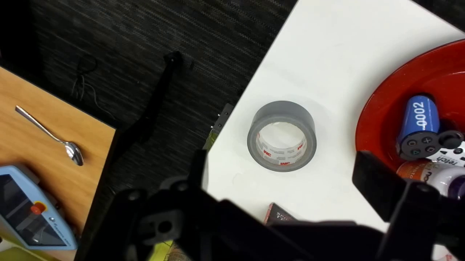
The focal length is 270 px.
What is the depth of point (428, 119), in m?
0.344
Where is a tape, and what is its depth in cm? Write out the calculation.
Pixel: (281, 138)
Opposite edges: (281, 100), (281, 171)
Size in pixels = 171 - 100 = 71 px
Actual size ~ 11.1 cm
Distance from the camera = focal length * actual size / size in pixels = 270 * 11.1 / 71 = 42.2 cm
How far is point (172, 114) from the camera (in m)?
1.364
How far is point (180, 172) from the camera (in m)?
1.540
